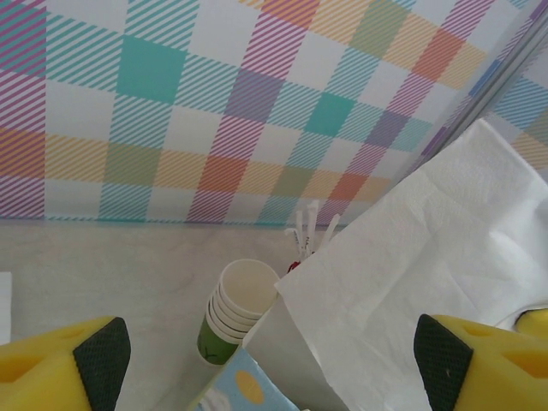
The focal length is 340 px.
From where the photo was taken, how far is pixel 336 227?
0.96 m

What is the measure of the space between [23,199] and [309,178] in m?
0.56

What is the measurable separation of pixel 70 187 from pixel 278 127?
15.38 inches

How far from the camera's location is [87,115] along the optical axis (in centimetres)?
50.8

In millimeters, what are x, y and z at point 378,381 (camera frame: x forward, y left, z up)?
(214, -70, -112)

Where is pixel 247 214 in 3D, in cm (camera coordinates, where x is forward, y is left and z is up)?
(79.7, 5.0, -1.9)

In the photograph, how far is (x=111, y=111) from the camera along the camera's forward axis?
0.52 meters

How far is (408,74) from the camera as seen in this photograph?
2.240ft

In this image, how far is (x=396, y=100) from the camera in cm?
72.0

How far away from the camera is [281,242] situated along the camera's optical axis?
79.8 cm

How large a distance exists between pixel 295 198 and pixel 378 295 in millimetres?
615

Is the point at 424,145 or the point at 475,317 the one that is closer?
the point at 475,317

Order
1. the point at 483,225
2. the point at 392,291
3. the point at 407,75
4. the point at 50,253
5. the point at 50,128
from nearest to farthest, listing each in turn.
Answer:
the point at 483,225, the point at 392,291, the point at 50,128, the point at 50,253, the point at 407,75

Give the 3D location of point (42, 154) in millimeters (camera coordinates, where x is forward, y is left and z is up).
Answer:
(523, 357, 82)

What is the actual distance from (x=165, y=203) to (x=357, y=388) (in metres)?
0.55

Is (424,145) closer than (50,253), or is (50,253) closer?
(50,253)

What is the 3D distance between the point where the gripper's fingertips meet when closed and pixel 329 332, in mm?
146

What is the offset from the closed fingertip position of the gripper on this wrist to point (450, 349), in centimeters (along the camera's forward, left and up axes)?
(-1.7, -4.1, 0.2)

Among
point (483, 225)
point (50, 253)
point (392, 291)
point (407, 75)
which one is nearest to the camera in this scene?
point (483, 225)

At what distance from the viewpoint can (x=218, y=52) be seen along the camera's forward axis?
514 mm

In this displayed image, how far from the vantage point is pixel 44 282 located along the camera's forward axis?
19.86 inches

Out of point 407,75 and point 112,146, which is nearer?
point 112,146

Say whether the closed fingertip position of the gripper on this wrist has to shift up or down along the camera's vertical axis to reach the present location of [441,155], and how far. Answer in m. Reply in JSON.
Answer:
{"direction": "up", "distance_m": 0.064}

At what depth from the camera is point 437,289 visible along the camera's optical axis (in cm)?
19.2

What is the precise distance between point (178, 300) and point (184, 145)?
0.894 feet

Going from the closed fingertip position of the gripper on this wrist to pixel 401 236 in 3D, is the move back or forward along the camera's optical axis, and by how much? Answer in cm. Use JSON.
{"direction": "forward", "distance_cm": 11.2}

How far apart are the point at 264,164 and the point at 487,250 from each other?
0.56 metres
